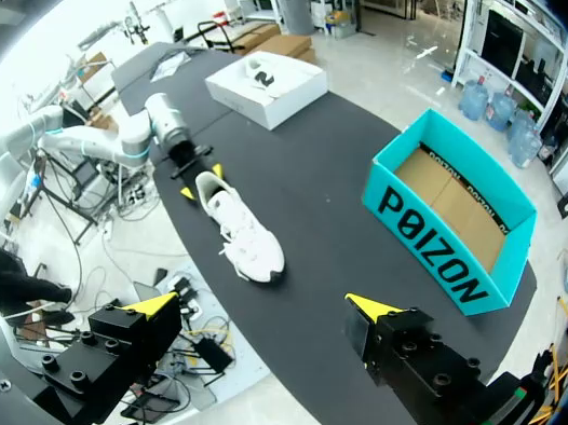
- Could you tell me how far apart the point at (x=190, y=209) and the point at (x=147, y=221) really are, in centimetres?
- approximately 126 cm
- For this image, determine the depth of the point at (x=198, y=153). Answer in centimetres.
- approximately 58 cm
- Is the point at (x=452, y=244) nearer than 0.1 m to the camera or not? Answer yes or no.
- no
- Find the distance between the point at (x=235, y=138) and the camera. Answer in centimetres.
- approximately 71 cm
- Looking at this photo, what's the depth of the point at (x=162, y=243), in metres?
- approximately 1.47 m
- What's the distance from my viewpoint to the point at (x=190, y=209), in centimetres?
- approximately 61 cm
